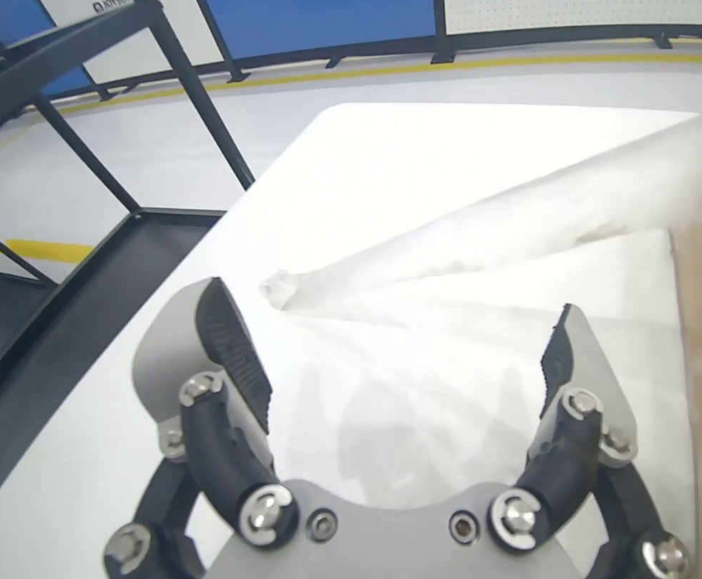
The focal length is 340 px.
**How far back from the lens is the surface at (456, 378) in mm?**
Around 180 millimetres.

**How far from the camera would you say the surface at (298, 370) is in mm?**
Its depth is about 211 millimetres.

**I'm trying to tell which is farther from the camera, the surface at (578, 336) or the surface at (652, 279).**
The surface at (652, 279) is more distant.

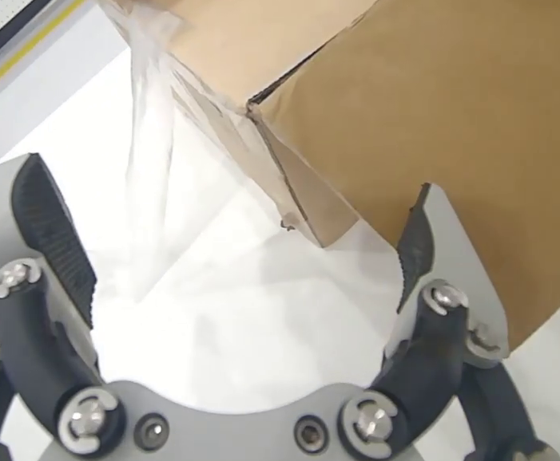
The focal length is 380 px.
**How far back from the lens is the surface at (368, 65) in mm?**
Around 142 millimetres.

**How far from the camera would you say the surface at (32, 29) is in mm?**
Its depth is about 1862 millimetres.

**I'm trying to tell which is farther from the camera, the surface at (93, 34) or the surface at (286, 163).**
The surface at (93, 34) is more distant.

